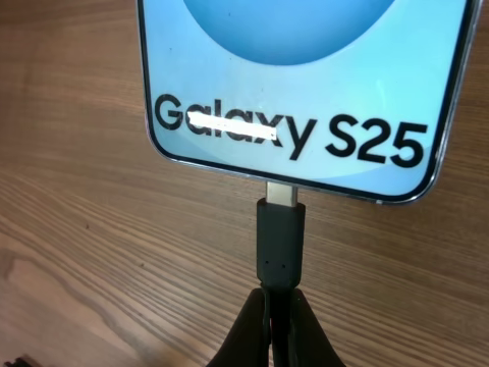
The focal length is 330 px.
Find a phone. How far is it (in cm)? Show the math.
Position in the image: (303, 88)
Edge pixels: (146, 101), (455, 101)
Apparent size = 455 − 146 = 309 px
Real size ≈ 6.5 cm
Distance = focal length × real size ÷ apparent size = 330 × 6.5 ÷ 309 = 6.9 cm
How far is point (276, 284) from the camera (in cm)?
8.9
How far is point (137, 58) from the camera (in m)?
0.412
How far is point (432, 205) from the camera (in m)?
0.262
